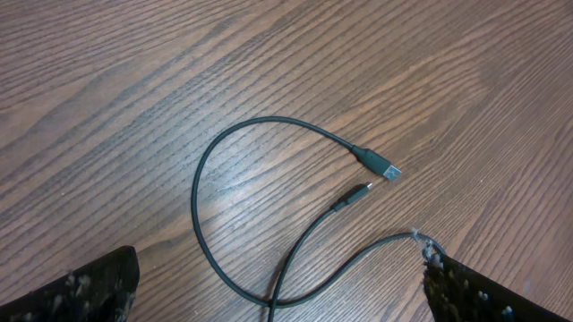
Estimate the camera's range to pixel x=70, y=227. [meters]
approximately 0.192 meters
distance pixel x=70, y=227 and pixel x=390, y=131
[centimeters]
approximately 27.0 centimeters
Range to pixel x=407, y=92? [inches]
approximately 11.6 inches
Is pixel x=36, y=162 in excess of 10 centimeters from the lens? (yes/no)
yes
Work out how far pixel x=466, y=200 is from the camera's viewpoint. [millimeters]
approximately 296 millimeters
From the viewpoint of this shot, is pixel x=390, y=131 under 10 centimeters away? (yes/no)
no
